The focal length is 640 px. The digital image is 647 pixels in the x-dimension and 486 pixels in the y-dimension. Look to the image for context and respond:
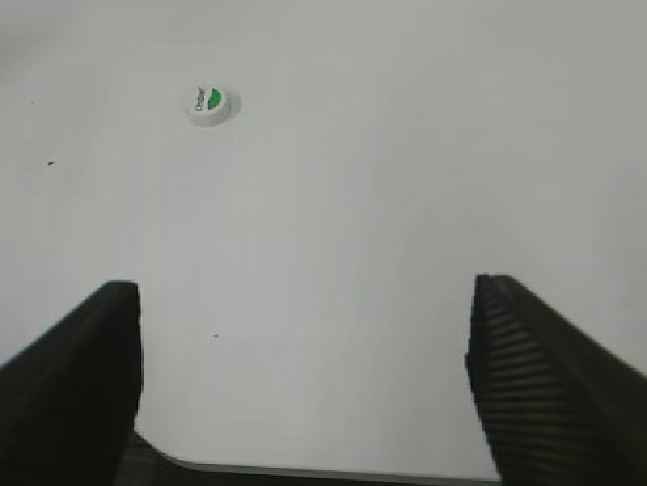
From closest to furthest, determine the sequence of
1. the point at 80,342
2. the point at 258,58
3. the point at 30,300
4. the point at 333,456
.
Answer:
1. the point at 80,342
2. the point at 333,456
3. the point at 30,300
4. the point at 258,58

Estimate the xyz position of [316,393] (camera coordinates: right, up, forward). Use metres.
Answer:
(-0.004, -0.081, 0.354)

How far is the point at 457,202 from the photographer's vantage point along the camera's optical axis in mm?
418

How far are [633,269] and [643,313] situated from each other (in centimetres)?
2.9

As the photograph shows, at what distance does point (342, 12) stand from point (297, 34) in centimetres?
4.5

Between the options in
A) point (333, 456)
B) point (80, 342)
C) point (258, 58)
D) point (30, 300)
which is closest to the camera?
point (80, 342)

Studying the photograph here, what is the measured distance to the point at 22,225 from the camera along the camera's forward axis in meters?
0.408

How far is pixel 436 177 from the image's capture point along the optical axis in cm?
42.8

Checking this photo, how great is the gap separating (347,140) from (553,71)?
0.169 metres

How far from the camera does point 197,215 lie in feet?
1.353

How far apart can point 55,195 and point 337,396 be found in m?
0.225

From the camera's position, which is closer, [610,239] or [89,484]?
[89,484]

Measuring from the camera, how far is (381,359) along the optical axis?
364 millimetres

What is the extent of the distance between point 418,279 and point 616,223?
0.133 meters

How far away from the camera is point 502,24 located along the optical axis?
1.658ft

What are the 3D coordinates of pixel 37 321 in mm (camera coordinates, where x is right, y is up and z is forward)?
(-165, -45, 375)

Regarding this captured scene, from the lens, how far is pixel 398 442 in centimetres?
34.2

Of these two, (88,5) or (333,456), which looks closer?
(333,456)

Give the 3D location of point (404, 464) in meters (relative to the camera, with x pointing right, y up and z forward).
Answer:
(0.041, -0.111, 0.337)

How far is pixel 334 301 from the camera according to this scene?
38.2cm

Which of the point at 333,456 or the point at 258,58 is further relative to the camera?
the point at 258,58

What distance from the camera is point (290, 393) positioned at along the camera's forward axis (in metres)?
0.354

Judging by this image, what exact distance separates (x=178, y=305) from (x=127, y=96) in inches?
7.05
